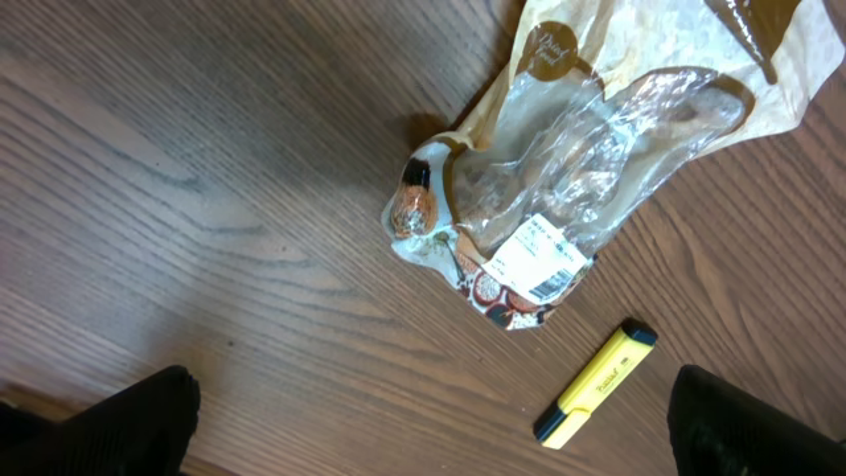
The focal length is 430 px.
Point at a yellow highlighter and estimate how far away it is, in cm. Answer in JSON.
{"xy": [629, 344], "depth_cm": 27.6}
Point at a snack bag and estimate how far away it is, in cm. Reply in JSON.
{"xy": [644, 81], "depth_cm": 17.8}
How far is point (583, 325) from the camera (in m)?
0.281
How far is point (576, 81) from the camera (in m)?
0.177
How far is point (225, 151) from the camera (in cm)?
20.2
